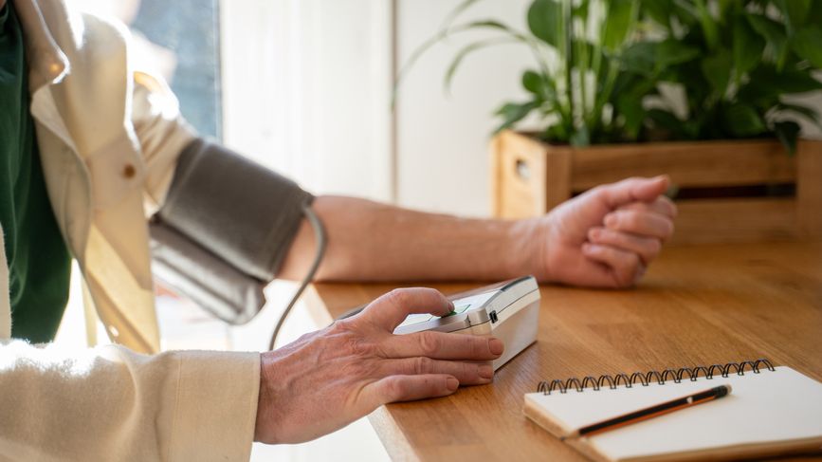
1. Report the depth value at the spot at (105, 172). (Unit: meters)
1.42 meters
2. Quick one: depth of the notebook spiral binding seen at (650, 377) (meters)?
1.10 meters
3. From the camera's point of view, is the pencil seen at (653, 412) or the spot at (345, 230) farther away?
The spot at (345, 230)
